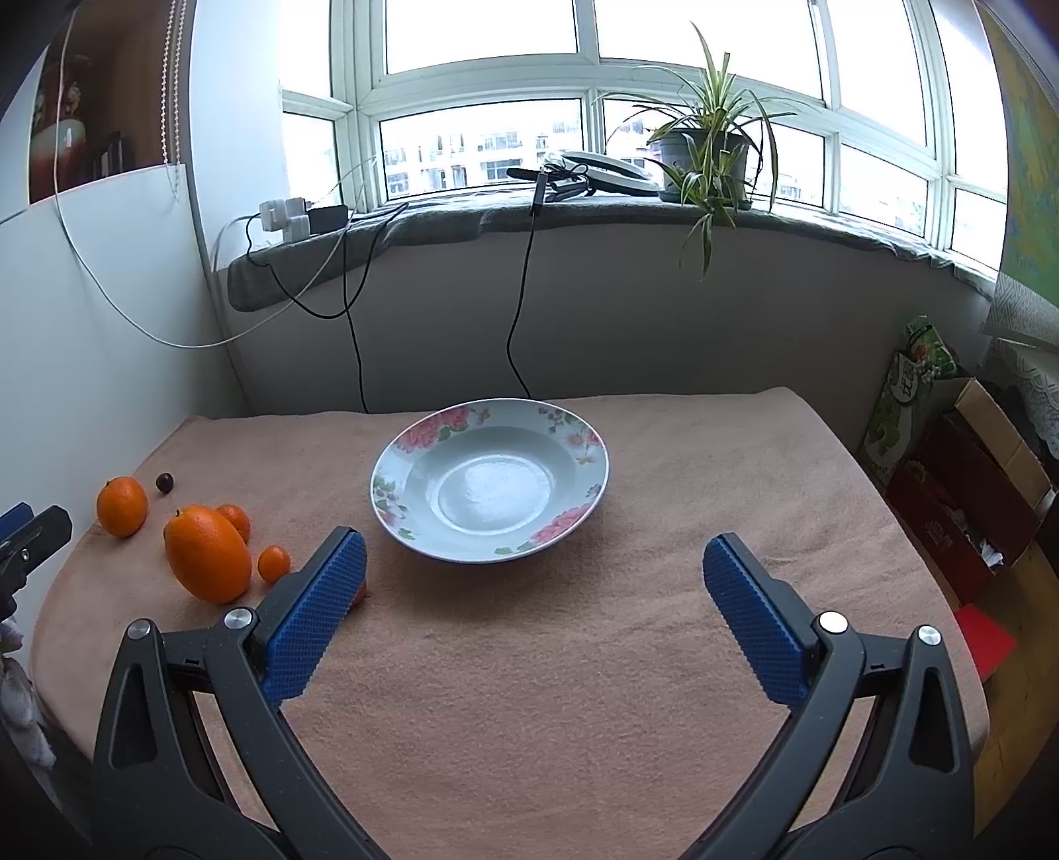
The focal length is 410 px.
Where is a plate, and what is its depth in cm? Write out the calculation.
Pixel: (483, 481)
Edges: (373, 506), (607, 454)
Apparent size = √((607 - 373)² + (506 - 454)²) = 240 px
Actual size ≈ 17.4 cm
Distance from the camera = focal length · actual size / apparent size = 410 · 17.4 / 240 = 29.7 cm
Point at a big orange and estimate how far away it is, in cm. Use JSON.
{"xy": [207, 554], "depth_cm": 19.7}
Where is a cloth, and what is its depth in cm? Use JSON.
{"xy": [568, 700], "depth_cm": 17.4}
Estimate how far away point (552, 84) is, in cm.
88.7
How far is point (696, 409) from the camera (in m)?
0.396
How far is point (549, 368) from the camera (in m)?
0.555
